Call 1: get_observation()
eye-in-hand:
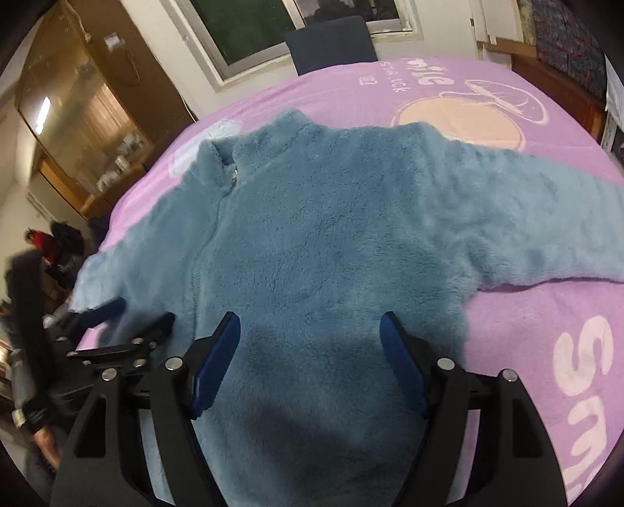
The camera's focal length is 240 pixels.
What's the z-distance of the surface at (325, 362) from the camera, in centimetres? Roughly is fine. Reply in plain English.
It's about 11 cm away.
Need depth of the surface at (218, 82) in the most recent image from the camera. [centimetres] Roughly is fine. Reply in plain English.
I'd estimate 106 cm.
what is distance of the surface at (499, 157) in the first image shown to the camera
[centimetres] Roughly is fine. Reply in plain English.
About 14 cm.
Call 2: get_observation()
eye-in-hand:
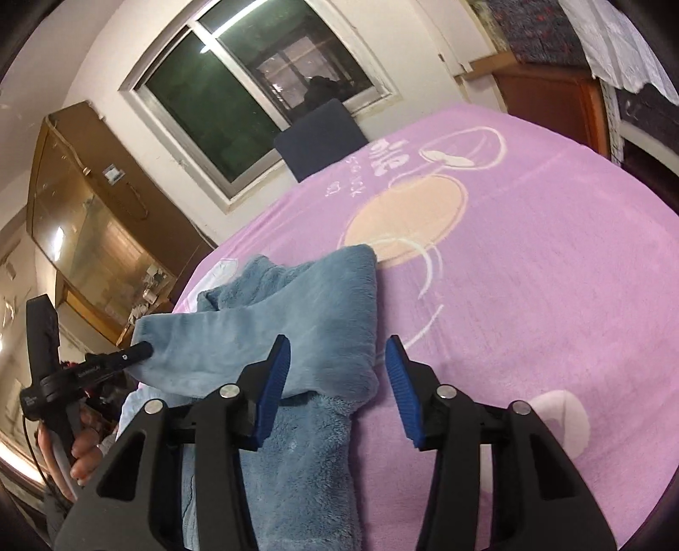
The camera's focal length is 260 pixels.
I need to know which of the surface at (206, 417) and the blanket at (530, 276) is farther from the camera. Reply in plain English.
The blanket at (530, 276) lies farther out.
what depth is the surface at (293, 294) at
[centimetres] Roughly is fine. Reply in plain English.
Looks like 24 cm.
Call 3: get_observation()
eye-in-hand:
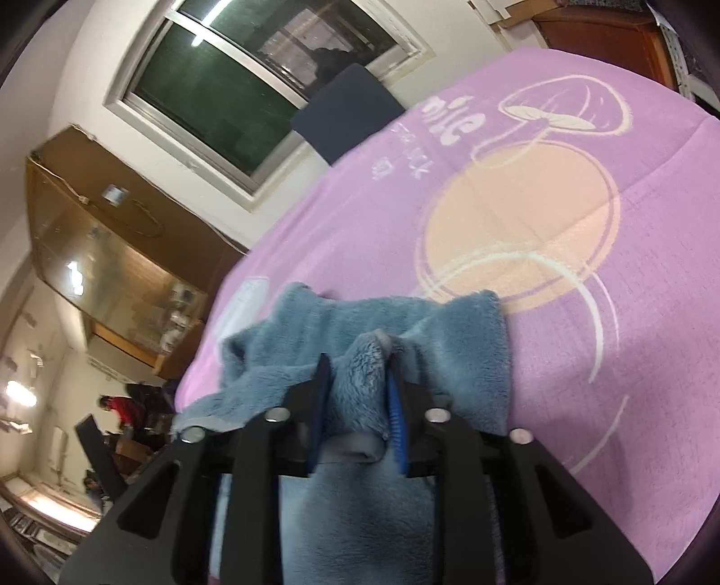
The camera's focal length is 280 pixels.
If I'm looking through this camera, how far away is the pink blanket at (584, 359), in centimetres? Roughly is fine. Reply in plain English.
It's about 9 cm away.
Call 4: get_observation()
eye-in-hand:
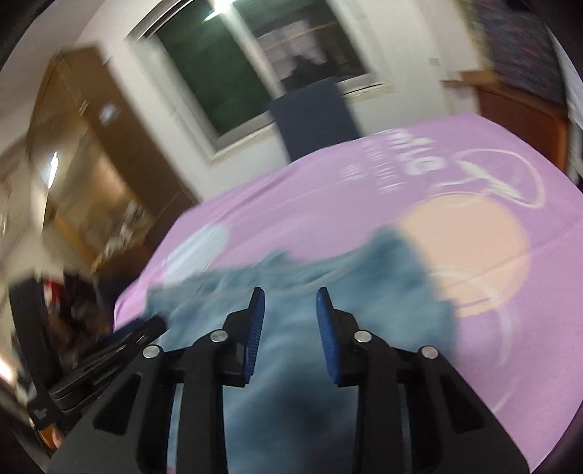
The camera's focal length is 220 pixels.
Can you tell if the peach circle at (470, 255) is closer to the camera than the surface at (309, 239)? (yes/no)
Yes
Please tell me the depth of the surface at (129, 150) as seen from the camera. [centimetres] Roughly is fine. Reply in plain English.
It's 94 cm away.
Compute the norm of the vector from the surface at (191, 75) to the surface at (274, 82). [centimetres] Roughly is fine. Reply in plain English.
Just about 55 cm.
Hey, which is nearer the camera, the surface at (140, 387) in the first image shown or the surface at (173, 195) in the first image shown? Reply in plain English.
The surface at (140, 387) in the first image shown is the nearer one.
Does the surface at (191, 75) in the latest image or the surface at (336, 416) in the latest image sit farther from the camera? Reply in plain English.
The surface at (191, 75) in the latest image is further away.
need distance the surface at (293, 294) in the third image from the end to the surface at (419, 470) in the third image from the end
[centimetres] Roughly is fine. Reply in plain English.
Around 18 cm.
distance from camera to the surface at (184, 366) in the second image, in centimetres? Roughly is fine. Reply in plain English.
Somewhere near 23 cm.
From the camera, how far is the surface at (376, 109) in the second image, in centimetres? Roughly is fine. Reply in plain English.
103 cm, roughly.
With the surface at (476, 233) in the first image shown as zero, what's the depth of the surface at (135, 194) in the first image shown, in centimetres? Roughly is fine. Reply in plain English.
The surface at (135, 194) in the first image shown sits 28 cm further back.
